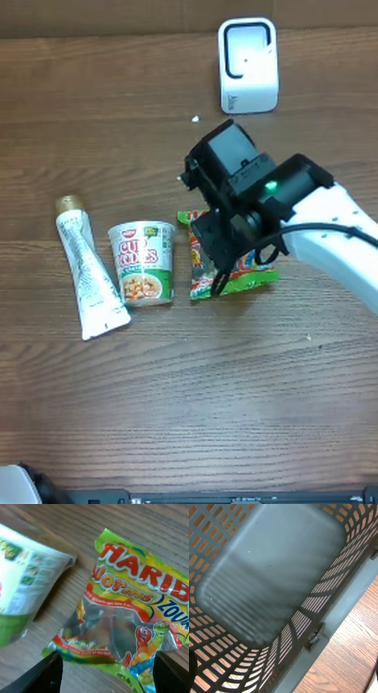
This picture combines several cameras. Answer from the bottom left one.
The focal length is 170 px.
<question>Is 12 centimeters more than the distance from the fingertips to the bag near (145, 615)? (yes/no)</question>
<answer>Yes</answer>
